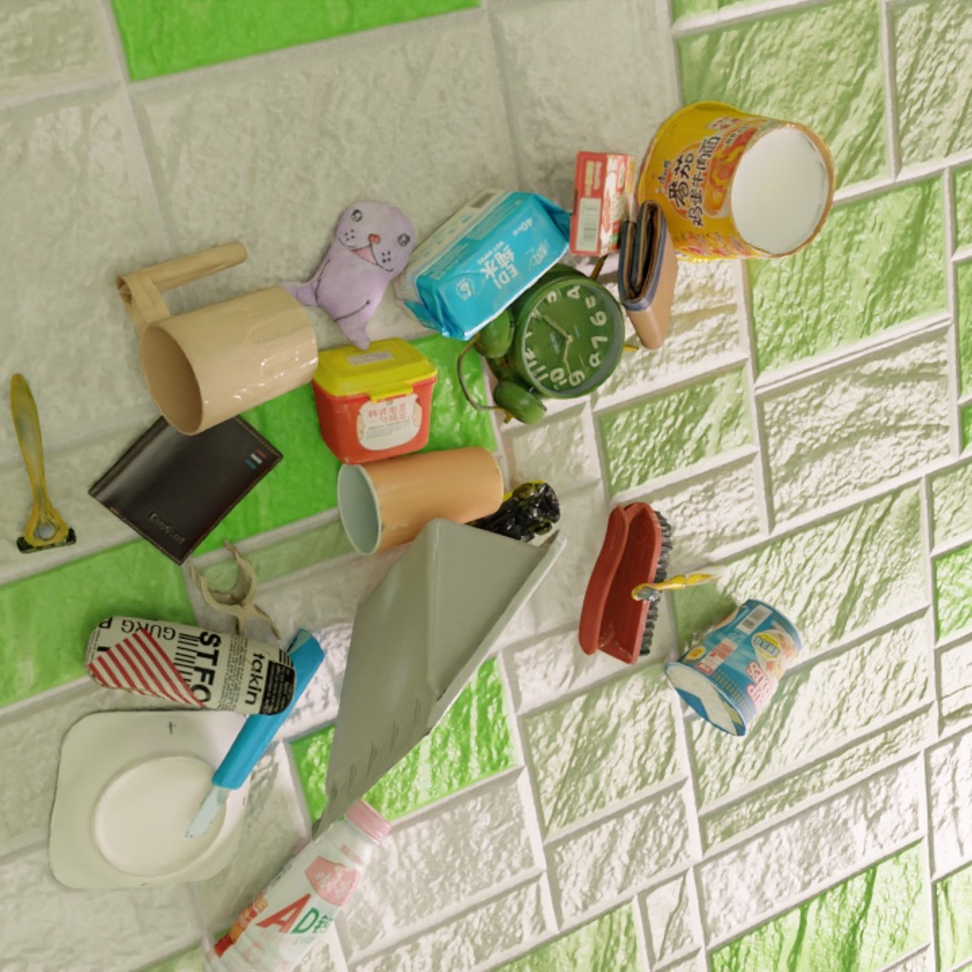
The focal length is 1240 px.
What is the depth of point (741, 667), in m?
1.153
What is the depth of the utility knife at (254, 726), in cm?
102.0
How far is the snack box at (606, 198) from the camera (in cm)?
97.8
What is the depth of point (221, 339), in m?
0.861
